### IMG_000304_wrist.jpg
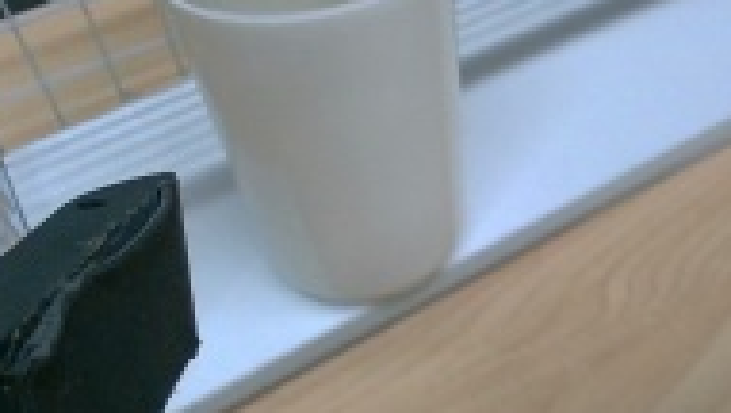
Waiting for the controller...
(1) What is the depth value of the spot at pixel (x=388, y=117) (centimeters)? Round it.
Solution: ~21 cm
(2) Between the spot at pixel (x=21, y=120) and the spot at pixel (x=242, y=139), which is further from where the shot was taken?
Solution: The spot at pixel (x=21, y=120)
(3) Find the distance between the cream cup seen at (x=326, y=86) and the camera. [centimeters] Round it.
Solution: ~20 cm
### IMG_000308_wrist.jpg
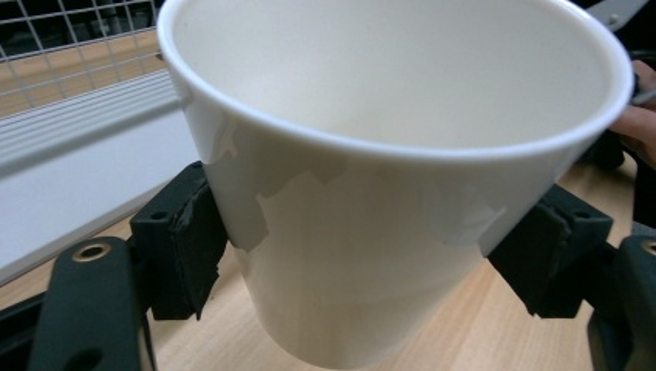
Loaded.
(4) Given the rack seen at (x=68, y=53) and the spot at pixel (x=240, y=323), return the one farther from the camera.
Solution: The rack seen at (x=68, y=53)
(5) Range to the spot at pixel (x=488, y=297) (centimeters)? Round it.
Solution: ~23 cm
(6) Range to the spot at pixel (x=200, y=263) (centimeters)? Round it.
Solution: ~8 cm
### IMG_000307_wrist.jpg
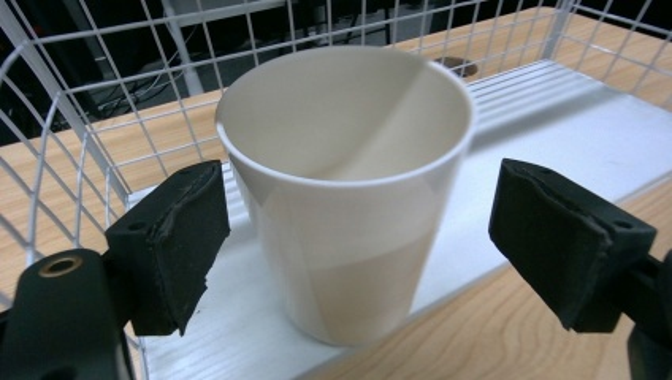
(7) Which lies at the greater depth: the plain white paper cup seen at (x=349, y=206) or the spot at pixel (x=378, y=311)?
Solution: The spot at pixel (x=378, y=311)
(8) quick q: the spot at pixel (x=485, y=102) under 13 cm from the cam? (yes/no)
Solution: No
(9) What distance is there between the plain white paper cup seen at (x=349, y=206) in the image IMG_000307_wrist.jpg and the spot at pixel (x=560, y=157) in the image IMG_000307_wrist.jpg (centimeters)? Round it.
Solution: ~22 cm
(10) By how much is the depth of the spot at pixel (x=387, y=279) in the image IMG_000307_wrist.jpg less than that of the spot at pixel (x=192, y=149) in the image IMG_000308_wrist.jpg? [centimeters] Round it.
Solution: 17 cm
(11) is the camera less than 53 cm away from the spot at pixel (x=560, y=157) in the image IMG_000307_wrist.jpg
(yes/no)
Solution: Yes
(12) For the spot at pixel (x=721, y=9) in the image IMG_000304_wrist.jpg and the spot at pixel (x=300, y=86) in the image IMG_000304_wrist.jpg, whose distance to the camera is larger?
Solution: The spot at pixel (x=721, y=9) in the image IMG_000304_wrist.jpg
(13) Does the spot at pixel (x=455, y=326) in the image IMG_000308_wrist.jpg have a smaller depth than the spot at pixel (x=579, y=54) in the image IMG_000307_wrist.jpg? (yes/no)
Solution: Yes
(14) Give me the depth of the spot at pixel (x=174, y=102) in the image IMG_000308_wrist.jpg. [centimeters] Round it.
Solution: ~32 cm
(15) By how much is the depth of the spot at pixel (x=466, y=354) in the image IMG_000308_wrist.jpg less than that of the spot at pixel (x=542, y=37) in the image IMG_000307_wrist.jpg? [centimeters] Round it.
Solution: 21 cm
